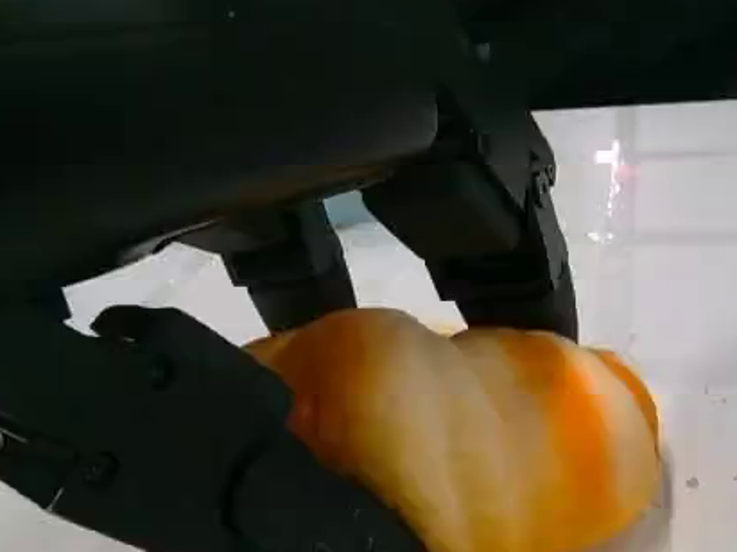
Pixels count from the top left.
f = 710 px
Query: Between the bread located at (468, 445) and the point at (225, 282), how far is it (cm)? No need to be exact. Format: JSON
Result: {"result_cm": 19}
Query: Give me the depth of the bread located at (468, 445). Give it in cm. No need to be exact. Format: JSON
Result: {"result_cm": 13}
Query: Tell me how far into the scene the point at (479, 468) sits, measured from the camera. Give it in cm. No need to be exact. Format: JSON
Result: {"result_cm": 13}
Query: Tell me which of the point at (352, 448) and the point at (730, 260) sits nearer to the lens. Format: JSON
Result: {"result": "point at (352, 448)"}
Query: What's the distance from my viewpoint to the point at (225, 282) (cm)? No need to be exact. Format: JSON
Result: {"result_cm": 30}
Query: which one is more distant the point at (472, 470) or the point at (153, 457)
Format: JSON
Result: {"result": "point at (472, 470)"}
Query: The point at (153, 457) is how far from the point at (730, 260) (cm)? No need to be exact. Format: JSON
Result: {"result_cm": 22}
